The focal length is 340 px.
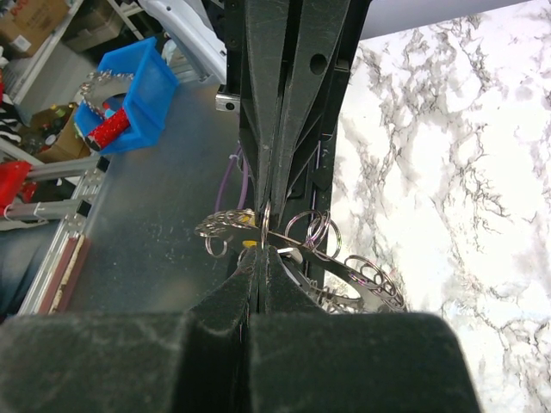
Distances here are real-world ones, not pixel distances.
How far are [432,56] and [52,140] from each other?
6.483 feet

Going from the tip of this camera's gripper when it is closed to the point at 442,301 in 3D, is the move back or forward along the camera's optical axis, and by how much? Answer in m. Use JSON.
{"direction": "forward", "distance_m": 0.251}

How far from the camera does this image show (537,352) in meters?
0.34

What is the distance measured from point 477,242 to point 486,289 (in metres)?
0.06

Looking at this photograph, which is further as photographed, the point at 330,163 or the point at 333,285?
the point at 330,163

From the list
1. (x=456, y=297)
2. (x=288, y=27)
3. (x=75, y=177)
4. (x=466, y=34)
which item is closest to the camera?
(x=288, y=27)

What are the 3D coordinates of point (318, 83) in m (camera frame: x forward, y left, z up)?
(0.160, -0.020, 0.059)

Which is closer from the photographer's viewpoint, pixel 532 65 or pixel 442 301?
pixel 442 301

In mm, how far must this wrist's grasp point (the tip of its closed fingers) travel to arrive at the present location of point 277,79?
81

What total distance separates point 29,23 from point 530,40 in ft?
7.46

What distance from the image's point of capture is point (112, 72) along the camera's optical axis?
79.4 cm

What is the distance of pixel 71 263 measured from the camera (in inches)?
25.50

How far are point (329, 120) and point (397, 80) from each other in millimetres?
444

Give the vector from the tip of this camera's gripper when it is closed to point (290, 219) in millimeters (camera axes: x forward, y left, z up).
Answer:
(384, -26, 2)

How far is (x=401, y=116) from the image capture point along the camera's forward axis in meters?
0.55

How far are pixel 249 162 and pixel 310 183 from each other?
1.182 feet

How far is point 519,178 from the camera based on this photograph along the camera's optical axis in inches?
16.97

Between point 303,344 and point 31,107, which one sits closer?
point 303,344

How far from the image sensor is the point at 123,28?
2.36 meters

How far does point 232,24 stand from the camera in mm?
174

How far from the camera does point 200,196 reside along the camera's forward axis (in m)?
0.63

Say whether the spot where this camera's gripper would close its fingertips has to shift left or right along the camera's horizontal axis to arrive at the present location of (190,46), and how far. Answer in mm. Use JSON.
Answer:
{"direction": "left", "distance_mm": 112}

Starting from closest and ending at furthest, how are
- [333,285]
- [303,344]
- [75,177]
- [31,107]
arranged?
[303,344] → [333,285] → [75,177] → [31,107]

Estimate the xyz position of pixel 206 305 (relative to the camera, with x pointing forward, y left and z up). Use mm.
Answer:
(86, 18, -25)

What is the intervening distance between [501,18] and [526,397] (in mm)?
568

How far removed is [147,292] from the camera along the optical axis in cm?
57.3

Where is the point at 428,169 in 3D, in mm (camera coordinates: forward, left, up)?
(484, -217, 55)
